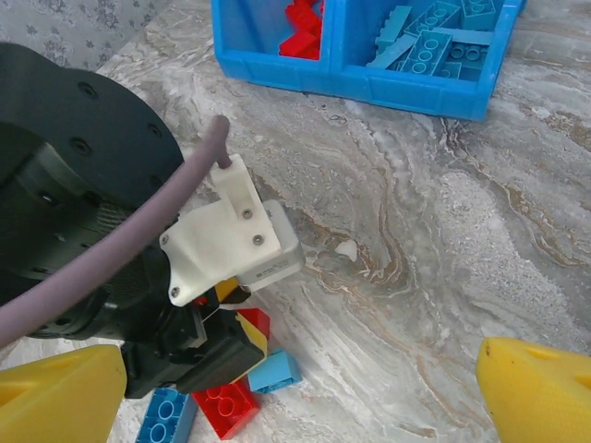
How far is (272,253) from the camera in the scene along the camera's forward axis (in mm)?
177

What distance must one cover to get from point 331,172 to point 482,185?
14.2 cm

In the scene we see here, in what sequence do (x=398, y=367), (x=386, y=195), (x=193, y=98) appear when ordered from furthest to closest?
(x=193, y=98)
(x=386, y=195)
(x=398, y=367)

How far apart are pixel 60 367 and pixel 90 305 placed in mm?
104

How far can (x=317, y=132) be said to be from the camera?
0.405 metres

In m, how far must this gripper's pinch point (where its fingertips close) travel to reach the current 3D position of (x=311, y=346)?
0.212

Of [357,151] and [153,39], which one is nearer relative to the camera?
[357,151]

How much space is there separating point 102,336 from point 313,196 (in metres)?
0.229

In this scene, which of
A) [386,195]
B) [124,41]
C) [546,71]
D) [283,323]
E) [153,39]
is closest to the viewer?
[283,323]

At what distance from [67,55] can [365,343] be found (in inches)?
25.62

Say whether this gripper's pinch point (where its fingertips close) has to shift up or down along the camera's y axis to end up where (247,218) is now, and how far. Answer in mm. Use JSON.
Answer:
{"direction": "up", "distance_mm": 37}

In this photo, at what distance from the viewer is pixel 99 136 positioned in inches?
4.62

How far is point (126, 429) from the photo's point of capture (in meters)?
0.297

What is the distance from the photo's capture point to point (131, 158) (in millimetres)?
125

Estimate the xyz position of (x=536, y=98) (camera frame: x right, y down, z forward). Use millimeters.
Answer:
(241, -124, 358)

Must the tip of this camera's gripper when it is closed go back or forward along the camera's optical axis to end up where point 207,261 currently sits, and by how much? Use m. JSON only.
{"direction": "forward", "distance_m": 0.085}

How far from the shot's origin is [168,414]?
280mm

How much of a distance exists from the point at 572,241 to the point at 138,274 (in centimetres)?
31.7

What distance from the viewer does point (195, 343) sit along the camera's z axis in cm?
19.5

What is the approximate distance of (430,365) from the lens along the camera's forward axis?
0.267m

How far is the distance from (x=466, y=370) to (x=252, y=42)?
43.3 cm

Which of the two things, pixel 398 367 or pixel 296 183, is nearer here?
pixel 398 367

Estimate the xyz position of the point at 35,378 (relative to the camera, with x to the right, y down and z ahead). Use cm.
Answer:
(-5.2, 3.2, 7.2)

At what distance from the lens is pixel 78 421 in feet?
0.249

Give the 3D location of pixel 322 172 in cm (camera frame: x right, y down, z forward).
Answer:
(2.7, -5.2, 37.7)

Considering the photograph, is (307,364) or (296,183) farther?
(296,183)

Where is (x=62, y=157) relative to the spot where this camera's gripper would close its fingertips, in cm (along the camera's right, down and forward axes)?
(-6.8, -5.4, 0.9)
